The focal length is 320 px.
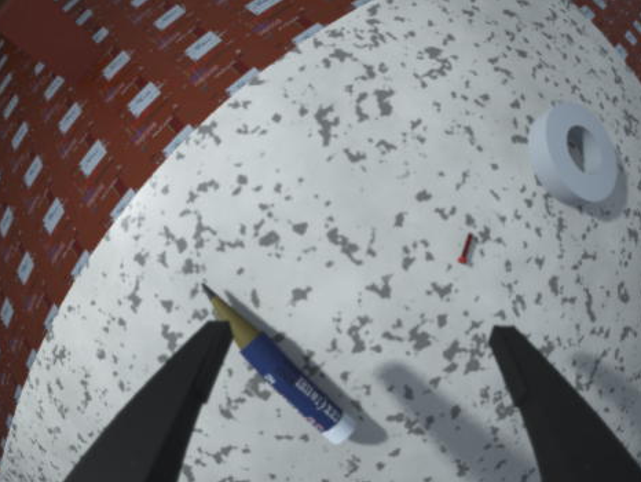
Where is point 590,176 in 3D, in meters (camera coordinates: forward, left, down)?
(0.136, -0.157, -0.042)

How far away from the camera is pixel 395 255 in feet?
0.509

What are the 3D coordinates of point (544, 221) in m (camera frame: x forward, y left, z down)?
(0.154, -0.130, -0.014)

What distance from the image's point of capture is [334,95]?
0.162 metres

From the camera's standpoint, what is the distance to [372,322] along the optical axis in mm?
153

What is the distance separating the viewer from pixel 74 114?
1.073 meters

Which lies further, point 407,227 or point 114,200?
point 114,200

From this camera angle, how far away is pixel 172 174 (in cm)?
16.2

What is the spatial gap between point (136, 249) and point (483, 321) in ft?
0.643

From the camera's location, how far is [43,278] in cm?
102.8

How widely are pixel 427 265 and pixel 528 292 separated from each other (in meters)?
0.066

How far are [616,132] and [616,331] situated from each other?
0.499 feet

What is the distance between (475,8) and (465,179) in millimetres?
137

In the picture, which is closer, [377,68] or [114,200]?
[377,68]

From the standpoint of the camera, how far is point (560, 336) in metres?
0.148

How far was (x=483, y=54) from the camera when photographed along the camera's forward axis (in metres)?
0.162
